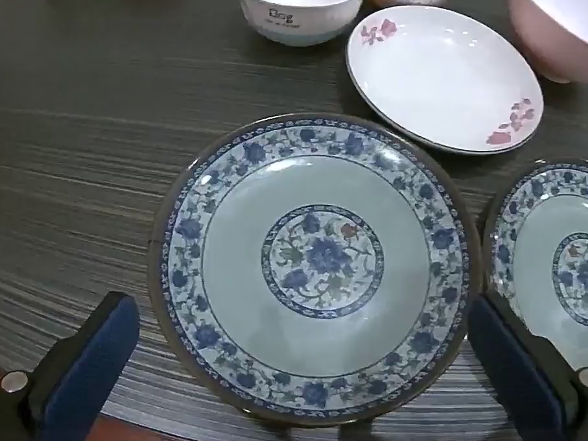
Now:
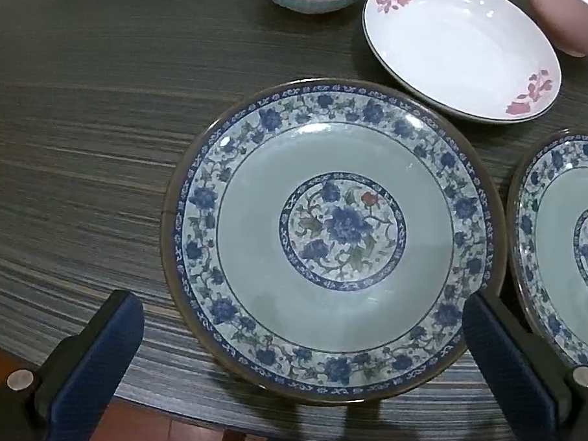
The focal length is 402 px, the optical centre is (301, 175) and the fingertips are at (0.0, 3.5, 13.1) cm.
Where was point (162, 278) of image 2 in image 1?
[149, 304]
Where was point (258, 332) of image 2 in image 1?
[239, 357]
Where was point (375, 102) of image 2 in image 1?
[356, 136]
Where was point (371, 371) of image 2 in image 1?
[347, 395]
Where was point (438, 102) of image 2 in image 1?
[417, 135]
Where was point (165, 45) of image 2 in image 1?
[156, 75]
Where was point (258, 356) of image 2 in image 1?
[239, 379]
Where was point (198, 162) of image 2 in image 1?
[185, 194]
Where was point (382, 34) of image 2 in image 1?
[365, 66]
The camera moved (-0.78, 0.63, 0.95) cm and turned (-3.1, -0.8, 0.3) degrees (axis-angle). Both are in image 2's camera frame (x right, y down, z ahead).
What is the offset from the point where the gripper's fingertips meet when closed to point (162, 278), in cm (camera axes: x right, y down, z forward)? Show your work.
In image 1: (149, 304)
Lens distortion: too large to triangulate
Depth by eye: about 21.0 cm
Right of the camera: about -7.7 cm
Down from the camera: about 5.8 cm
Offset = (right, down, depth) - fingertips = (-7.7, 5.8, 21.0) - (0.0, 3.5, 13.1) = (-7.7, 2.3, 7.9) cm
Would closing now pinch that exact spot? no
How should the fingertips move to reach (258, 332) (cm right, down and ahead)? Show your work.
In image 1: (239, 357)
Lens distortion: too large to triangulate
Depth by eye: about 19.4 cm
Right of the camera: about -2.2 cm
Down from the camera: about 8.1 cm
Offset = (right, down, depth) - fingertips = (-2.2, 8.1, 19.4) - (0.0, 3.5, 13.1) = (-2.2, 4.6, 6.3) cm
Would closing now pinch that exact spot? no
